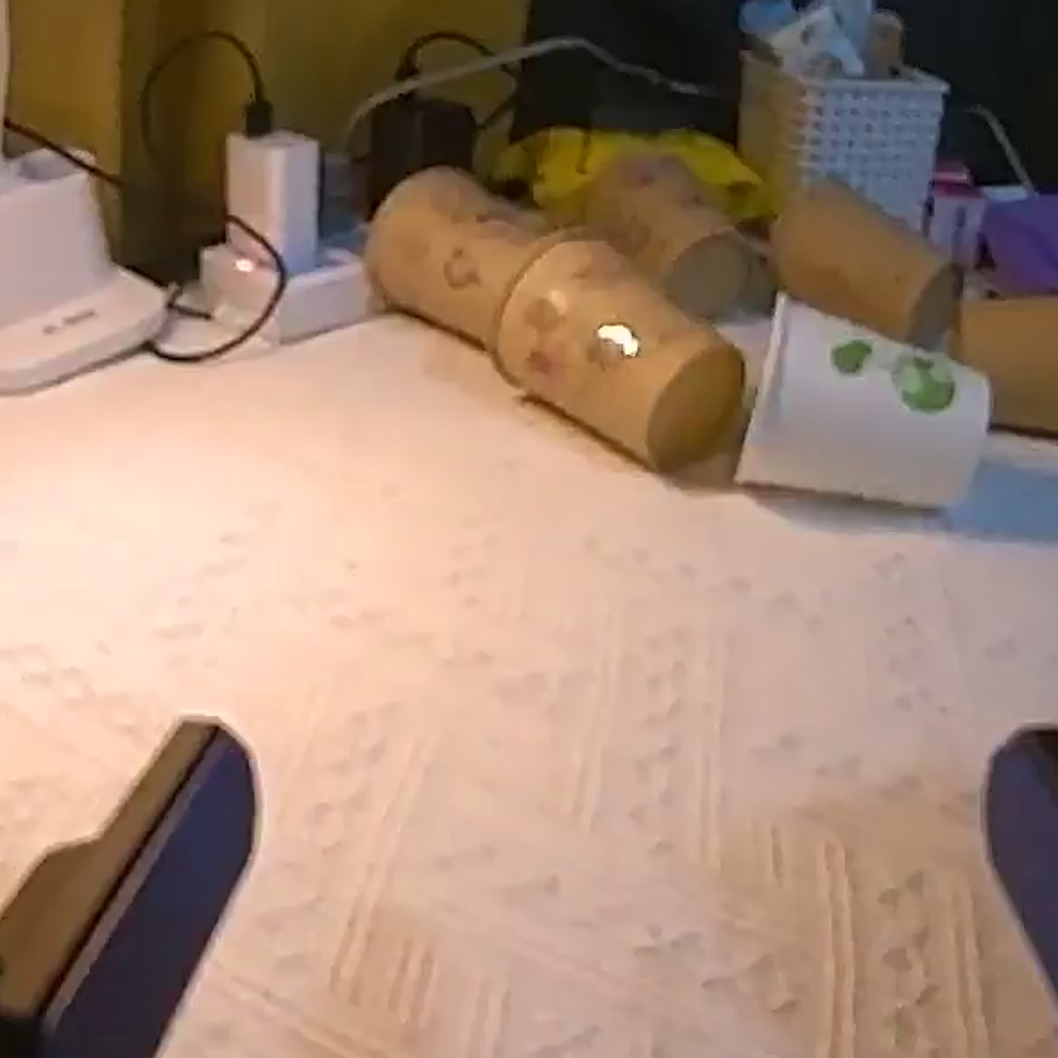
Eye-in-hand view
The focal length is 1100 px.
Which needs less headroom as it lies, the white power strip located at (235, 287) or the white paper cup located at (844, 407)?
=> white power strip
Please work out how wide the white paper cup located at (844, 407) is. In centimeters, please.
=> 5.8
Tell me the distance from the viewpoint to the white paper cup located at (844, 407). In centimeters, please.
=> 38.0
